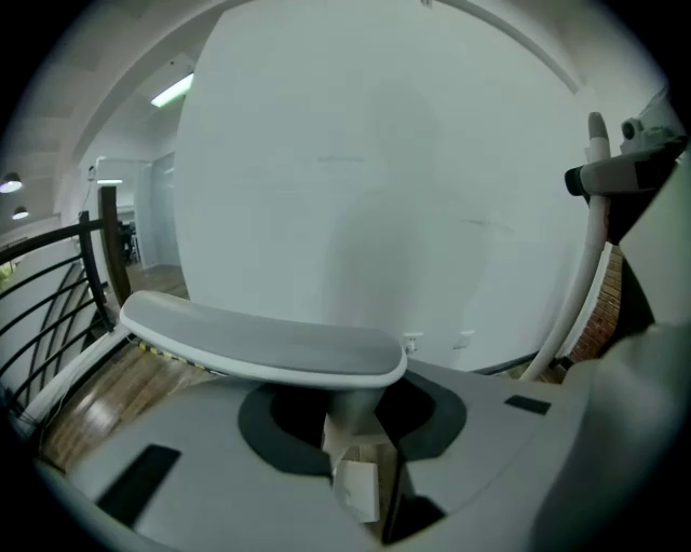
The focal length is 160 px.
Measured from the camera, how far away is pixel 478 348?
67.9 centimetres

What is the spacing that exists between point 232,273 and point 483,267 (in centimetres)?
96.9

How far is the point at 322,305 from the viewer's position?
588 millimetres

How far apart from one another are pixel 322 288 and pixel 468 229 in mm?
558

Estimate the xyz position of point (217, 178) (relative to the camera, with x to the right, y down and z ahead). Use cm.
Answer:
(-44.9, -33.6, 42.7)

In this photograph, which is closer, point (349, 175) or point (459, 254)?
point (349, 175)

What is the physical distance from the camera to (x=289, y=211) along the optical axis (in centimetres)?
47.6

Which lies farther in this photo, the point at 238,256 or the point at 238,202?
the point at 238,256

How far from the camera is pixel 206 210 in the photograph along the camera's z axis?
463mm

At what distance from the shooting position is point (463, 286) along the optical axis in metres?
0.558

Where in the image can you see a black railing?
[89,259]

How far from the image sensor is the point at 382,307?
589 mm

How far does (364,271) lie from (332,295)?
145 mm

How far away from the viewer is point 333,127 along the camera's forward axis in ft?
1.271

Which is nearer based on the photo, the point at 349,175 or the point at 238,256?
the point at 349,175

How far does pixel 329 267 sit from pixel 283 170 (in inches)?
13.56

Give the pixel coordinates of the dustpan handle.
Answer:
(260, 346)

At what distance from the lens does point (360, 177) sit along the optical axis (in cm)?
44.1

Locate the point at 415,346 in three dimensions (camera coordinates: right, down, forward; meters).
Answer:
(0.300, 0.318, 0.655)
